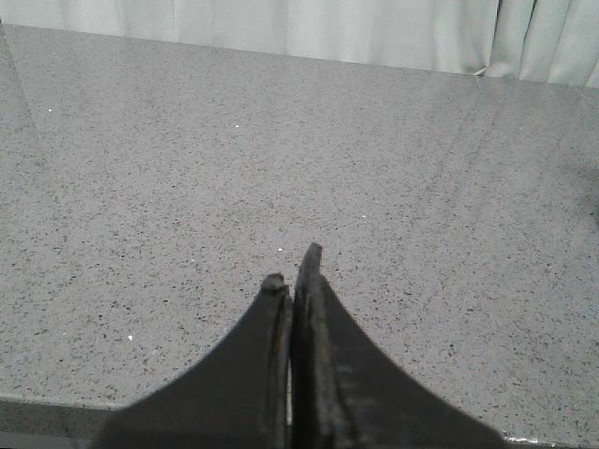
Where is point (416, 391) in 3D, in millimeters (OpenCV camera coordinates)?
(18, 29, 70)

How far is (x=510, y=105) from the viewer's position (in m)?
0.699

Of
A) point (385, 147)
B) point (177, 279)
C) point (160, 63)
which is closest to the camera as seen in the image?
point (177, 279)

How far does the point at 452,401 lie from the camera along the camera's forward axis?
288mm

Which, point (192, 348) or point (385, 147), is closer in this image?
point (192, 348)

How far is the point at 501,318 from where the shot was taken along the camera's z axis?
0.347m

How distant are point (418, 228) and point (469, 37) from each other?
0.479 meters

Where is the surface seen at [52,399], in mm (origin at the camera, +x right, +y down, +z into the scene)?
(-142, 113, 266)

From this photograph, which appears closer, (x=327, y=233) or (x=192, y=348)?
(x=192, y=348)

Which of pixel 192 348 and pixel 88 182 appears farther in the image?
pixel 88 182

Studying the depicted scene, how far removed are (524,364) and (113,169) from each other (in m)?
0.395

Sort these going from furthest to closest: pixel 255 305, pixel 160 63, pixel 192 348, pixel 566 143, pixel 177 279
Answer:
pixel 160 63, pixel 566 143, pixel 177 279, pixel 192 348, pixel 255 305

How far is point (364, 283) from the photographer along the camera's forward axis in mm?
363

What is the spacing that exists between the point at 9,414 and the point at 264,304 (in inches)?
9.96

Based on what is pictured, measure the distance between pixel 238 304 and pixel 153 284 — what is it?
6.6cm

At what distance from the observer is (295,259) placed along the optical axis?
379 mm

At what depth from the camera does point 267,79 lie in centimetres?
69.6

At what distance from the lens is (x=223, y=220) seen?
41.1 centimetres

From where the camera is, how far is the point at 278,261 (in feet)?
1.230

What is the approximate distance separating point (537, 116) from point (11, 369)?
0.689 metres

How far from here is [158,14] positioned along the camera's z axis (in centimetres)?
76.4

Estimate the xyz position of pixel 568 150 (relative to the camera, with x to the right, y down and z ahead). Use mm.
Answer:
(343, -69, 592)

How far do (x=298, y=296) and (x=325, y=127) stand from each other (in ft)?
1.574
